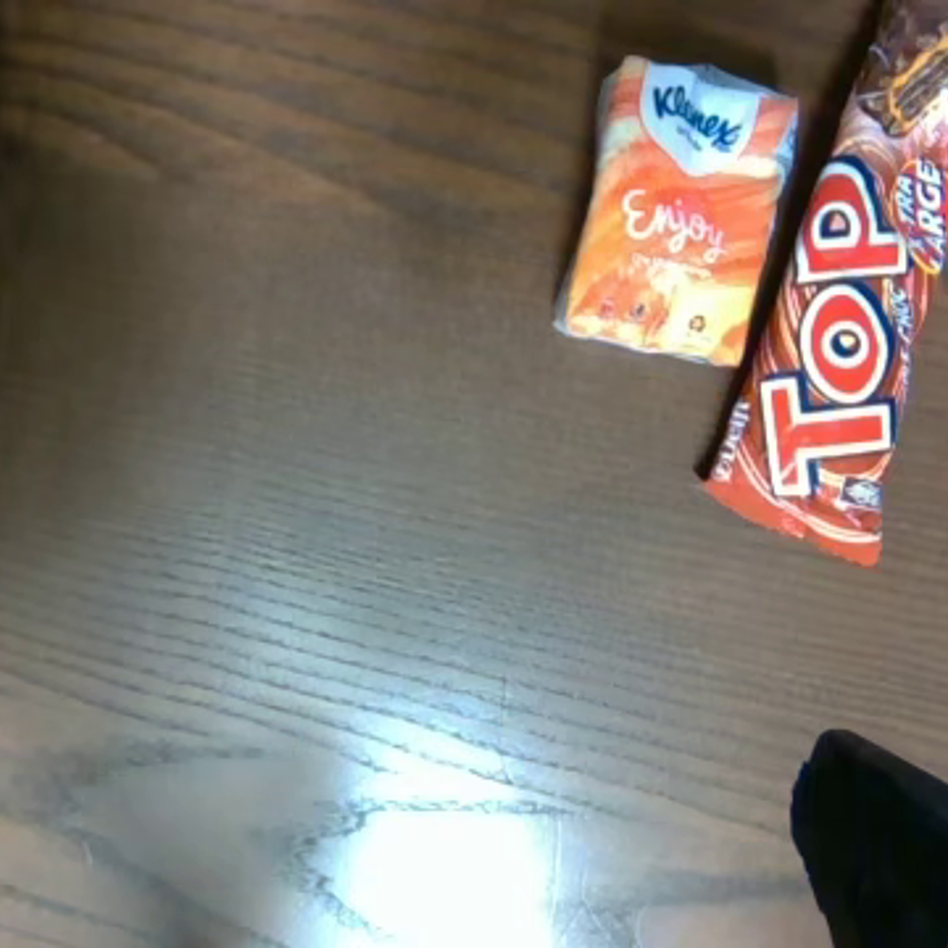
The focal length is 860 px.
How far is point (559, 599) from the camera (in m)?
0.277
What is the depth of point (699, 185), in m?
0.225
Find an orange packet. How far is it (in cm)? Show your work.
Position in the image: (696, 127)
Edges: (650, 350), (708, 67)
Size in pixels = √((708 − 650)² + (350 − 67)²) = 289 px
Physical size ≈ 7.6 cm
Distance = focal length × physical size ÷ size in pixels = 860 × 7.6 ÷ 289 = 22.6 cm
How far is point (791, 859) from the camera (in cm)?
28.2
